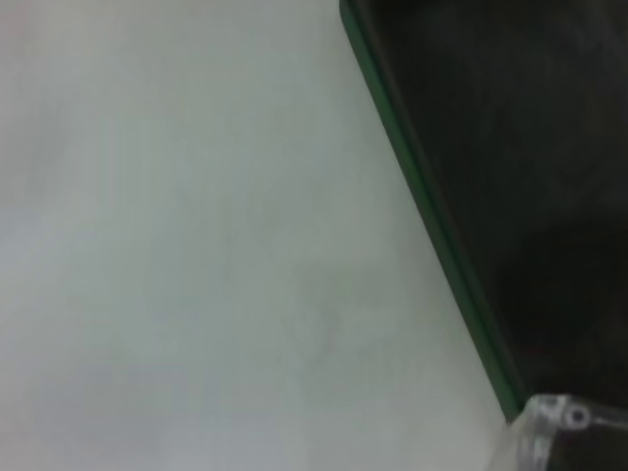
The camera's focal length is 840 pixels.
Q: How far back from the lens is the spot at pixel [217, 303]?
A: 22.5cm
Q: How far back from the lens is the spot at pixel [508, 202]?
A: 22.5cm
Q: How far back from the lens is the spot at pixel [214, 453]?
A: 21.4cm
